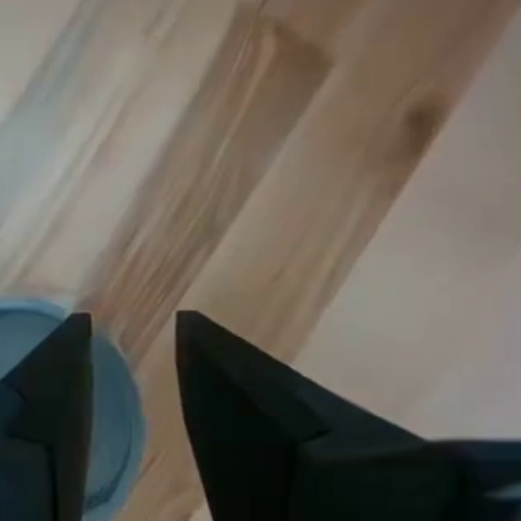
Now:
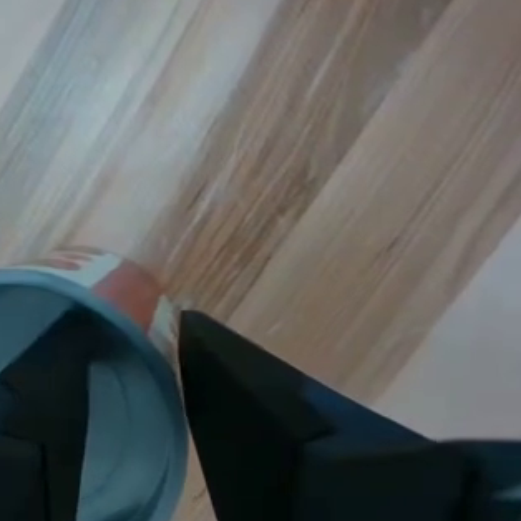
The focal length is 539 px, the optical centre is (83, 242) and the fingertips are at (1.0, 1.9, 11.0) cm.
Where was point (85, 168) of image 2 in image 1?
[41, 214]
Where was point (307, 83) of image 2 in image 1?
[214, 154]
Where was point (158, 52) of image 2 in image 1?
[102, 124]
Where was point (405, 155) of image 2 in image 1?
[284, 208]
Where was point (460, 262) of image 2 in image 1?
[324, 288]
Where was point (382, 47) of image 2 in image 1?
[266, 130]
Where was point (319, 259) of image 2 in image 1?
[224, 286]
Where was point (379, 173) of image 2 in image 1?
[266, 221]
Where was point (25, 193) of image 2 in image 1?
out of view
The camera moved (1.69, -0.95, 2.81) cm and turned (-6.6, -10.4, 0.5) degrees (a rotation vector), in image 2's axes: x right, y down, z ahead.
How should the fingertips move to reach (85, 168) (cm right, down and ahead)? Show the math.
Match in image 1: (41, 214)
Lens distortion: small
Corrected for the turn = (41, 214) rotated by (6.6, 10.4, -0.5) degrees = (139, 151)
Disparity in x = 139 - 85 = 54 px
Pixels from centre = 139 - 83 = 56 px
Depth = (focal length × move right - pixels from centre × move ahead) / disparity = (539 × 1.69 - 56 × 2.81) / 54 = (910.91 - 157.36) / 54 = 753.55 / 54 = 14.0 cm
Right of the camera = (x - centre x) × depth / focal length = (85 - 83) × 14.0 / 539 = 0.1 cm
Down from the camera = (y - centre y) × depth / focal length = (168 - 242) × 14.0 / 539 = -1.9 cm
Offset = (right, down, depth) - fingertips = (0.1, -1.9, 14.0) - (1.0, 1.9, 11.0) = (-0.9, -3.8, 3.0) cm
Between the fingers? no
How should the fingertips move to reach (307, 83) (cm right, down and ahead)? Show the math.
Match in image 1: (214, 154)
Lens distortion: small, but the point shifts too little to triangulate reliably
Depth by eye ≈ 12.9 cm
Right of the camera = (x - centre x) × depth / focal length = (307 - 83) × 12.9 / 539 = 5.4 cm
Down from the camera = (y - centre y) × depth / focal length = (83 - 242) × 12.9 / 539 = -3.8 cm
Offset = (right, down, depth) - fingertips = (5.4, -3.8, 12.9) - (1.0, 1.9, 11.0) = (4.4, -5.7, 1.9) cm
Between the fingers? no
